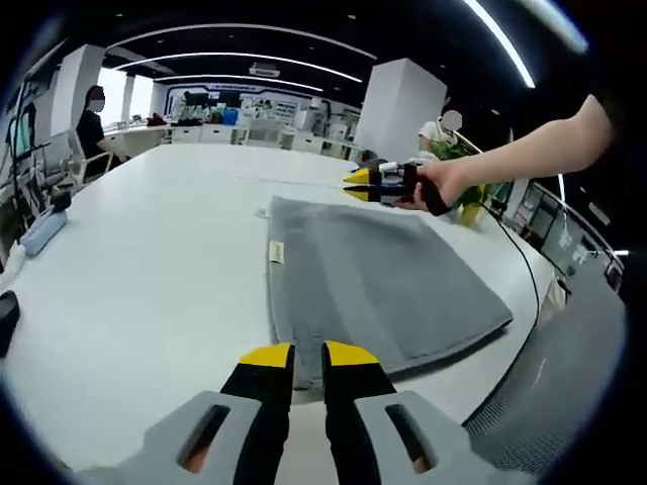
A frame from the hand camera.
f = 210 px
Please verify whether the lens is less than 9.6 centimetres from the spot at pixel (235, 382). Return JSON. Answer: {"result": true}
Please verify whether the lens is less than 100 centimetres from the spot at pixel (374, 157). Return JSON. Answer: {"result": true}
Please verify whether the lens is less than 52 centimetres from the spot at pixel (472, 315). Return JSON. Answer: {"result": true}
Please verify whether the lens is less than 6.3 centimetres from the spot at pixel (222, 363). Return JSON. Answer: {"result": false}
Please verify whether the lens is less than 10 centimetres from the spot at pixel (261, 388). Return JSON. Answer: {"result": true}
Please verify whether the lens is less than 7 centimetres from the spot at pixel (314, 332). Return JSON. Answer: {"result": false}
